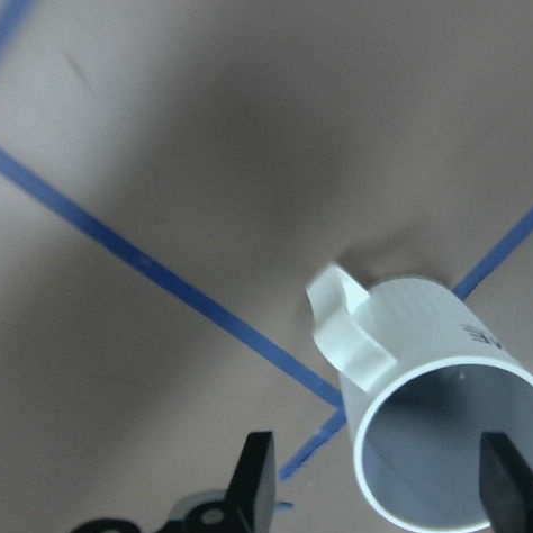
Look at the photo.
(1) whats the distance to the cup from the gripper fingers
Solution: about 136 mm
